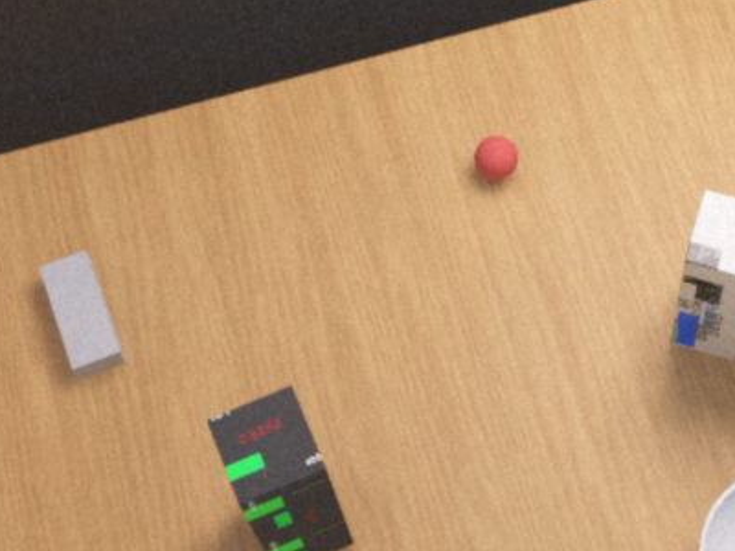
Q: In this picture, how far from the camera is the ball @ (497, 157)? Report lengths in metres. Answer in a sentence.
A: The estimated depth of the ball @ (497, 157) from the camera is 1.52 metres.
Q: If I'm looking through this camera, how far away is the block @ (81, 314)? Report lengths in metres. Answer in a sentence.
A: In this image, the depth of the block @ (81, 314) is roughly 1.51 metres.
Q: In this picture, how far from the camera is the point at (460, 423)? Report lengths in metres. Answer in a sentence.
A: The camera sees the point at (460, 423) at a depth of 1.46 metres.
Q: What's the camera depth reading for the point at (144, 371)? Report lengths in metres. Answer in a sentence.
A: The point at (144, 371) has a depth from the camera of 1.51 metres.
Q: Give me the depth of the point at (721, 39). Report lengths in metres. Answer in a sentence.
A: The image puts the point at (721, 39) at a depth of 1.59 metres.
